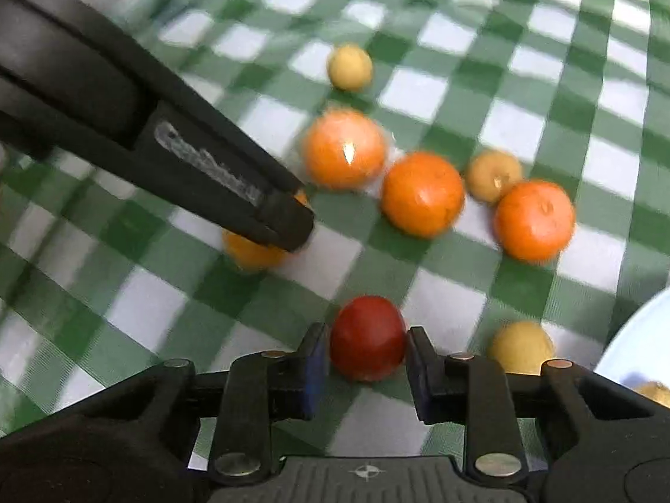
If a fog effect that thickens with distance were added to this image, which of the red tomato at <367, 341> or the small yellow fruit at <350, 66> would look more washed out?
the small yellow fruit
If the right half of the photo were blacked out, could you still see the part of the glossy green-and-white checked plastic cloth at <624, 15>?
no
